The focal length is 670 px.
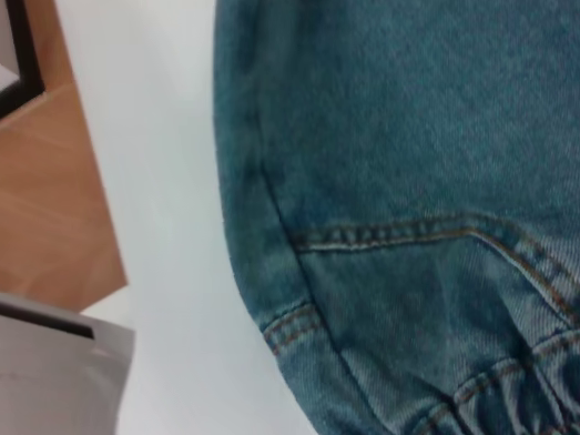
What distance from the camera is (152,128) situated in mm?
332

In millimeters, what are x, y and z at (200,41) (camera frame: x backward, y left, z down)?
(-336, 45, -88)

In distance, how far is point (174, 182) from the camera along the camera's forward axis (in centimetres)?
31.8

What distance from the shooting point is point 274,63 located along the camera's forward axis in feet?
1.03

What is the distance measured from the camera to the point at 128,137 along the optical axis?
33.6cm

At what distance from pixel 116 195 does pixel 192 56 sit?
0.259 ft

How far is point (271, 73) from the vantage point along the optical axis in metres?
0.31

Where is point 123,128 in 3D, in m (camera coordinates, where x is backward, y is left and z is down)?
(-0.339, 0.084, -0.045)

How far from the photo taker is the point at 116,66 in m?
0.35

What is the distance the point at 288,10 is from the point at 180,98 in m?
0.07

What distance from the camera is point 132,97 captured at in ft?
1.12

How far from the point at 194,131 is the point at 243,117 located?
27 millimetres

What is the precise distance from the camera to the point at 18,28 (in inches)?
53.22

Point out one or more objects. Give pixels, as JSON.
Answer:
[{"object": "waist", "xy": [523, 415]}, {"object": "wooden floor", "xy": [24, 215]}, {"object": "grey-white box", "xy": [13, 381]}]

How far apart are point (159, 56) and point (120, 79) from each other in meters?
0.02
